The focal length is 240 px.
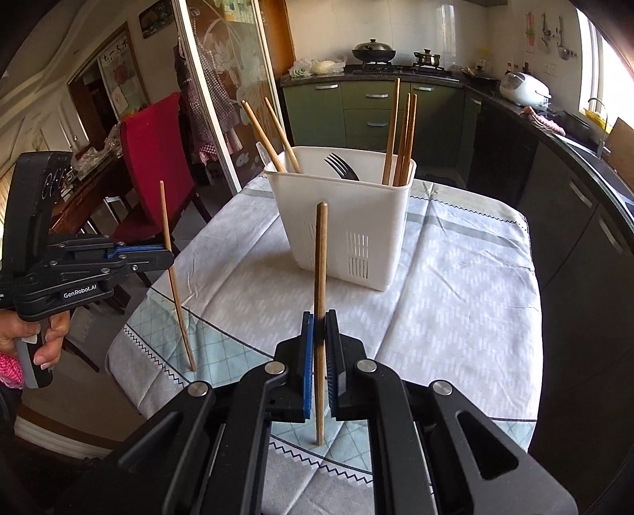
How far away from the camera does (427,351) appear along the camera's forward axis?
0.24 metres

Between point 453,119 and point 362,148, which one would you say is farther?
point 362,148

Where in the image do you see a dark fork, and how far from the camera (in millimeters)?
(341, 165), 244 millimeters

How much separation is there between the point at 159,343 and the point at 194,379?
0.296 feet

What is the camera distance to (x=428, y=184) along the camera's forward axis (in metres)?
0.44

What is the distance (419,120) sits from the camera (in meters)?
1.38

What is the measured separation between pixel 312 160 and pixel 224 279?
0.709 feet

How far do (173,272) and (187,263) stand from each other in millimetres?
211

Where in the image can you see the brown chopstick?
(174, 287)

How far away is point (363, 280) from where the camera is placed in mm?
296

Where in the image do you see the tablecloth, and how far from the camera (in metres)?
(468, 277), 0.289 metres

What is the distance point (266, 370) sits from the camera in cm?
7.7

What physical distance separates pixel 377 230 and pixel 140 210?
4.483 feet

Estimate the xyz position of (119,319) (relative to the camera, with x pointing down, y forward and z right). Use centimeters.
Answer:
(38.9, 120.2, -130.3)

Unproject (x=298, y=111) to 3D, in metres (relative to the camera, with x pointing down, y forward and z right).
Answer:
(-1.053, 1.489, -0.113)

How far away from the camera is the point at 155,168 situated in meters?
0.86

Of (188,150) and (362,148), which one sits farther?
(362,148)

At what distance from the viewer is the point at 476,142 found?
1123 millimetres

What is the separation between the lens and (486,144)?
3.285 ft

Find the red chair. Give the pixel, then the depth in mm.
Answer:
[155,157], 836 mm

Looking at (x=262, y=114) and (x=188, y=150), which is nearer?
(x=262, y=114)
